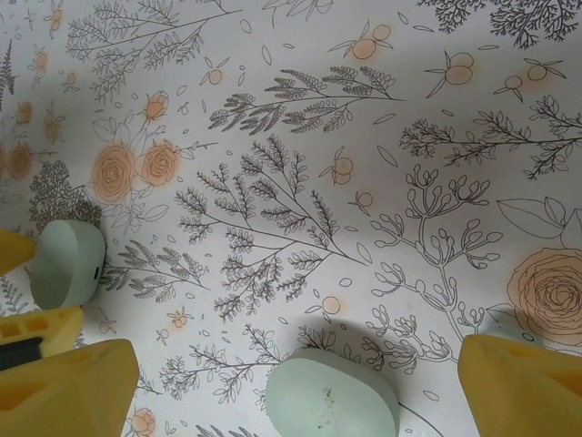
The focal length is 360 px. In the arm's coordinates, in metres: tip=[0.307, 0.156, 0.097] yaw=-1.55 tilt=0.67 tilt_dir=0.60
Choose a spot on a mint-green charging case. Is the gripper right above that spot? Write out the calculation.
Mint-green charging case: at (67, 264)
Spot straight below the gripper: (366, 309)
Error right in the picture ≈ -0.183 m
Error up in the picture ≈ 0.024 m
Picture right, in the arm's axes = (cos(yaw), sin(yaw)) = (cos(-1.55), sin(-1.55)) = (0.021, -1.000)
Picture up, in the arm's axes = (-sin(yaw), cos(yaw)) = (1.000, 0.021)
Move = error right × picture right + error up × picture up = -0.183 × (0.021, -1.000) + 0.024 × (1.000, 0.021) = (0.020, 0.184) m
Goal = tip + move = (0.307, 0.156) + (0.020, 0.184) = (0.327, 0.340) m
Distance to move = √(0.020² + 0.184²) = 0.185 m
Lined up (within 0.02 m)? 0.185 ≥ 0.02, so no
